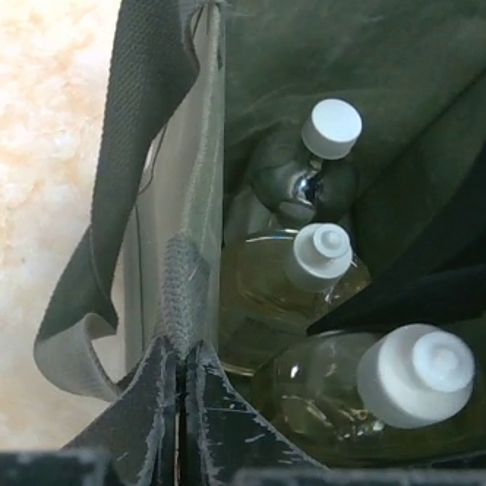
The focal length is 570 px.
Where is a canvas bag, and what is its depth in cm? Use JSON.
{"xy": [423, 25], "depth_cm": 30.3}
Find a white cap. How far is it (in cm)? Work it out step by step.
Pixel: (416, 375)
Edge pixels: (357, 376), (473, 376)
Size in pixels = 473 − 357 = 116 px
True size ≈ 3.2 cm
Distance from the camera = focal length × true size ÷ size in pixels = 570 × 3.2 ÷ 116 = 15.7 cm
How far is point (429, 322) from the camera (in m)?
0.214
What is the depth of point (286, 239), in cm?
30.7
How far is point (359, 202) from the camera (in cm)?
42.5
